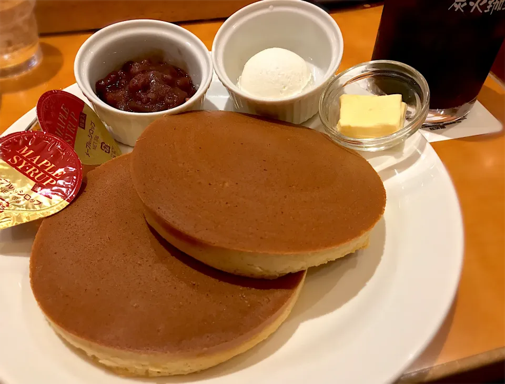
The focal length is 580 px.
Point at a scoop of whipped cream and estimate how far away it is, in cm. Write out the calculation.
Position in the image: (274, 74)
Edges: (238, 79), (310, 70)
Size in the image = √((310 - 238)² + (79 - 70)²) = 73 px
Actual size ≈ 4.1 cm
Depth = focal length × actual size / size in the image = 580 × 4.1 / 73 = 32.6 cm
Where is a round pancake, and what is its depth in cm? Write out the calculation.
Position in the image: (143, 287)
Edges: (36, 237), (257, 342)
Size in the image = √((257 - 36)² + (342 - 237)²) = 245 px
Actual size ≈ 11.1 cm
Depth = focal length × actual size / size in the image = 580 × 11.1 / 245 = 26.3 cm
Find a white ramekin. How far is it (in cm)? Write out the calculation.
Position in the image: (133, 48)
Edges: (79, 85), (207, 50)
Size in the image = √((207 - 79)² + (85 - 50)²) = 133 px
Actual size ≈ 7.8 cm
Depth = focal length × actual size / size in the image = 580 × 7.8 / 133 = 34.0 cm
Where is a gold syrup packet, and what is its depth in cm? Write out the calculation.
Position in the image: (77, 127)
Edges: (42, 95), (110, 158)
Size in the image = √((110 - 42)² + (158 - 95)²) = 93 px
Actual size ≈ 5.1 cm
Depth = focal length × actual size / size in the image = 580 × 5.1 / 93 = 31.8 cm
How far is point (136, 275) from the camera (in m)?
0.27
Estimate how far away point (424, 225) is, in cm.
29.4
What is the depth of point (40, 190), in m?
0.29
